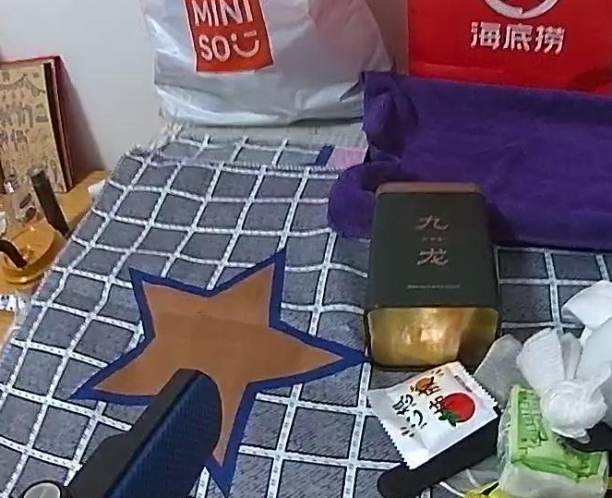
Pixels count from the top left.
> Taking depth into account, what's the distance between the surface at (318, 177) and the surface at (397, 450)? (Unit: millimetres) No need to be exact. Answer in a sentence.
The estimated distance from the surface at (397, 450) to the surface at (318, 177) is 277 mm.
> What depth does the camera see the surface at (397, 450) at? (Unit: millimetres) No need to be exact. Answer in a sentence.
The scene depth at the surface at (397, 450) is 312 mm.
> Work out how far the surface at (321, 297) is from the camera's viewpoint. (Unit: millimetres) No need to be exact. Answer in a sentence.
Relative to the camera, the surface at (321, 297) sits at a depth of 408 mm.
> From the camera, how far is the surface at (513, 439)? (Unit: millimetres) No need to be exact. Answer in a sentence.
By my estimate, the surface at (513, 439) is 262 mm from the camera.
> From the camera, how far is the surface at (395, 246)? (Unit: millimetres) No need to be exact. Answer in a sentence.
Relative to the camera, the surface at (395, 246) sits at a depth of 352 mm.
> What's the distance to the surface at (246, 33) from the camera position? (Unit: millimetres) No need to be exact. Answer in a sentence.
The distance between the lens and the surface at (246, 33) is 496 mm.
